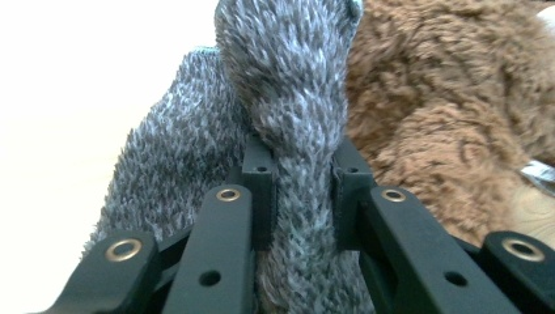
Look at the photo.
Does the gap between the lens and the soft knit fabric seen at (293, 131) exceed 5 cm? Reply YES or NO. YES
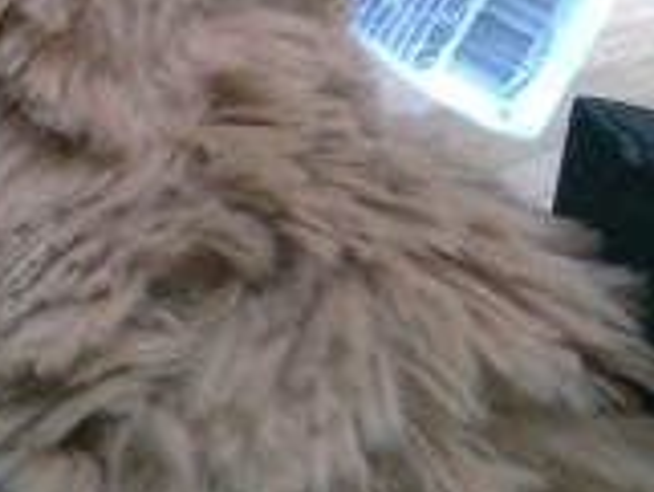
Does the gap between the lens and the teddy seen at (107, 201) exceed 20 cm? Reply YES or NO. NO
